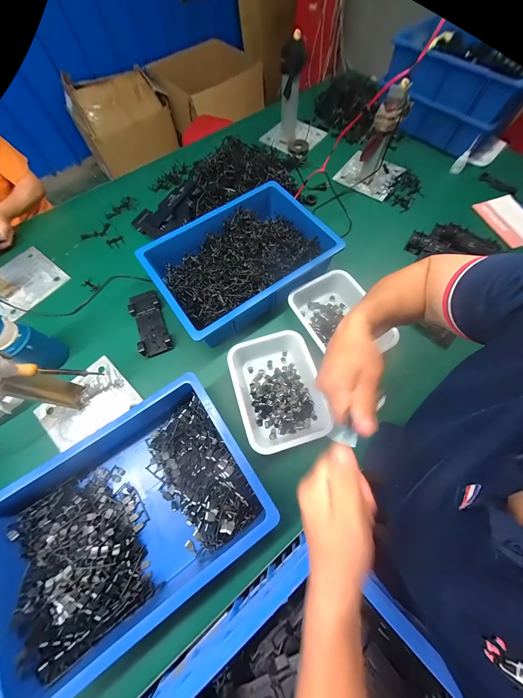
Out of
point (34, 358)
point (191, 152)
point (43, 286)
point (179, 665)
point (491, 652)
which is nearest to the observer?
point (491, 652)

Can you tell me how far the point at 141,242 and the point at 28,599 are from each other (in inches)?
33.05

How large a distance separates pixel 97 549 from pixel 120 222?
2.875 feet

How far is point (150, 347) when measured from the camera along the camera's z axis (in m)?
0.619

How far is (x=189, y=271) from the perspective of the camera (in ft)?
2.120

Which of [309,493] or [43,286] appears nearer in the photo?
[309,493]

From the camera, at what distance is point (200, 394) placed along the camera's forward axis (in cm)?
47.7

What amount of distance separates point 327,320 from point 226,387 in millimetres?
326

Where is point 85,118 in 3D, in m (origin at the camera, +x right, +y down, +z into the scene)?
(-1.198, -1.574, 1.621)

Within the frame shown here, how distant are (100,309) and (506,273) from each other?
822 millimetres

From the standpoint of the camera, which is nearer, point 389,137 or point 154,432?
point 154,432

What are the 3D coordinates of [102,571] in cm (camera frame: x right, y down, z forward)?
(-27.5, 38.6, 41.2)

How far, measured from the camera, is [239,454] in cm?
42.8

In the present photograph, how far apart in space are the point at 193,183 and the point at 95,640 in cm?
109.7

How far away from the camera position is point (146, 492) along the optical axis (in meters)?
0.505

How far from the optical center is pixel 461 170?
87.2 cm

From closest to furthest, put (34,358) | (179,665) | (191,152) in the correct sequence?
(179,665) → (34,358) → (191,152)

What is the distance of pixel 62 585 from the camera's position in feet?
1.324

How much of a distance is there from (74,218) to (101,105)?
1.427m

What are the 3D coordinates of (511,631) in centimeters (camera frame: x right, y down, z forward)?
(16.5, 18.6, 15.6)

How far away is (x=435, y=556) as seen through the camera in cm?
22.7

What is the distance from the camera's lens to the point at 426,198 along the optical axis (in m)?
0.849

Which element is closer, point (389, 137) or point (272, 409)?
point (272, 409)
